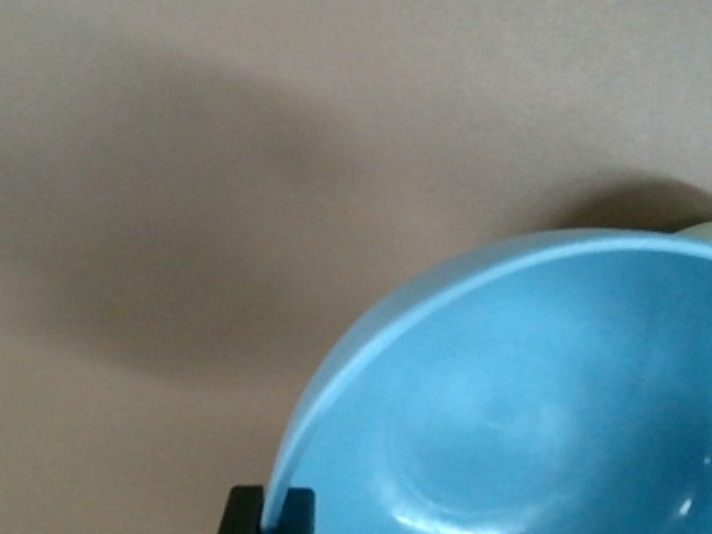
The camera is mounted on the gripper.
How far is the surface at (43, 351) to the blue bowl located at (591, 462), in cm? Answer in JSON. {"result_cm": 24}
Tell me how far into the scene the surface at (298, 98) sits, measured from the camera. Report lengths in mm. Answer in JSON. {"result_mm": 296}
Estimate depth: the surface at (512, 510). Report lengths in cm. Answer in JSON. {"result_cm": 21}
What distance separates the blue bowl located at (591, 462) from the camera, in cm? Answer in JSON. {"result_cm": 21}
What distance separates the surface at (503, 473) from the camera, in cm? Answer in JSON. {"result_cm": 21}
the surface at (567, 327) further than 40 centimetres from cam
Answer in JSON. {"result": false}
